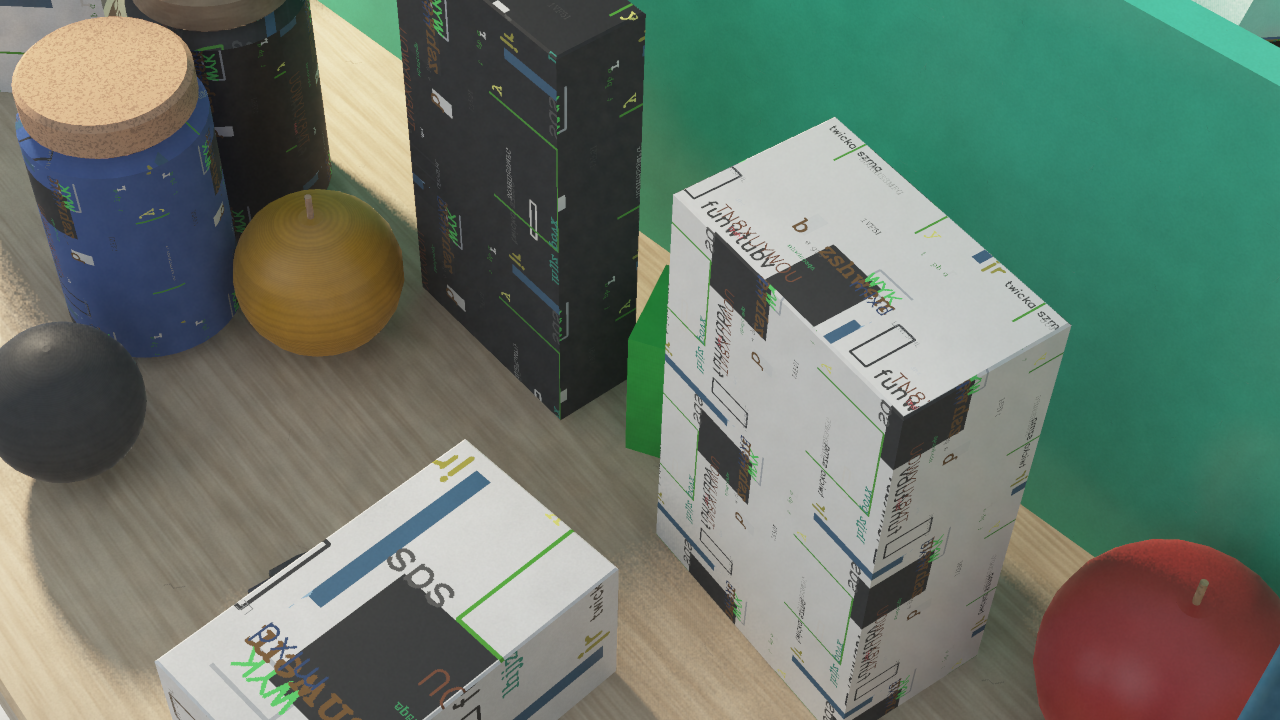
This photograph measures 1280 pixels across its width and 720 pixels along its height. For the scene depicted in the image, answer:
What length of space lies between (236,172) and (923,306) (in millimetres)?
322

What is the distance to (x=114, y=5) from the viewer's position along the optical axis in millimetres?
801

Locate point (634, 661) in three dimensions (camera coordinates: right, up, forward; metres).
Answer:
(-0.002, -0.101, 0.641)

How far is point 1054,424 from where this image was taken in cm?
65.1

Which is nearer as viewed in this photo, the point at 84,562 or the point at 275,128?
the point at 84,562

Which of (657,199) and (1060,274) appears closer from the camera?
(1060,274)

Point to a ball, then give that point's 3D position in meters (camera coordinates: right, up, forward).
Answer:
[68, 402], at (-0.193, -0.014, 0.646)

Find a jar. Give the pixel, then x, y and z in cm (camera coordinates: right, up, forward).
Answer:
(128, 182), at (-17.4, 6.0, 65.2)

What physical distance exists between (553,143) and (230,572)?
19.0cm

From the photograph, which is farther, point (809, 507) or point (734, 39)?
point (734, 39)

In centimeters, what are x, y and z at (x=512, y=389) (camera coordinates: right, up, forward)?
(-4.8, -1.1, 71.9)

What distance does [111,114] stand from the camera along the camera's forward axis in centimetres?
64.0

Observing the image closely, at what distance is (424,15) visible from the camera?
635mm

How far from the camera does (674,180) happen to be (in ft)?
2.420

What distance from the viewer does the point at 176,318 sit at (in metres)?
0.706

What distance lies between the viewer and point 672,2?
678mm

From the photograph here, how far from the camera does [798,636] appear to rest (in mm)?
611

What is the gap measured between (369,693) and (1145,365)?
0.260 meters

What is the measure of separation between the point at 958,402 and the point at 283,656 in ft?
0.703
